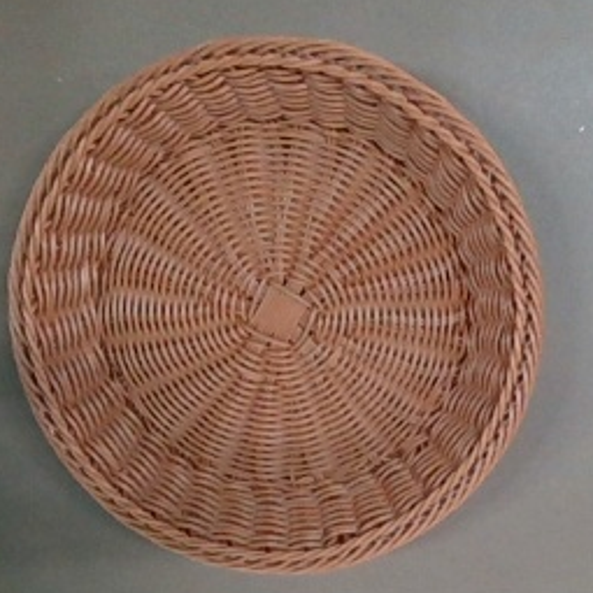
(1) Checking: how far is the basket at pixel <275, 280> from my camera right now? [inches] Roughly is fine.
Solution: 21
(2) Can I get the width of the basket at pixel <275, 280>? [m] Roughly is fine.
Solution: 0.29
